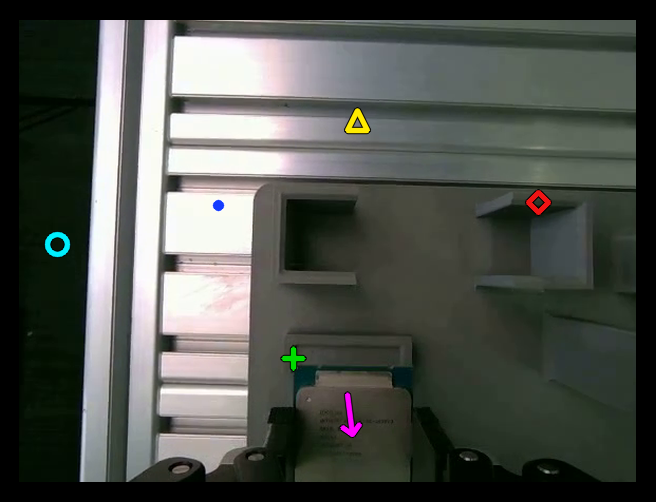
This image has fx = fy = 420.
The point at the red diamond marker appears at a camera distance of 16.6 cm.
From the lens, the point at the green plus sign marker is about 18.7 cm away.
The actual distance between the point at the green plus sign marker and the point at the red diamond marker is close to 12.1 cm.
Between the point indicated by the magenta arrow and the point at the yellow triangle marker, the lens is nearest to the point indicated by the magenta arrow.
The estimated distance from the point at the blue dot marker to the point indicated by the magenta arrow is 12.4 cm.
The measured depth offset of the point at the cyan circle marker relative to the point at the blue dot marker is 82.1 cm.
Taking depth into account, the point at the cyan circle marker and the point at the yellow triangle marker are 106.8 cm apart.
